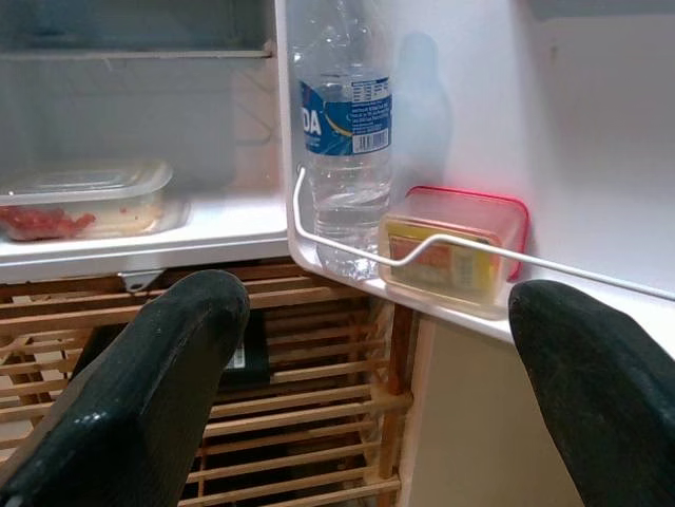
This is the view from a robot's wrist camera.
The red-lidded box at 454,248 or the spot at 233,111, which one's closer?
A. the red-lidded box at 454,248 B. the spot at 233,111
A
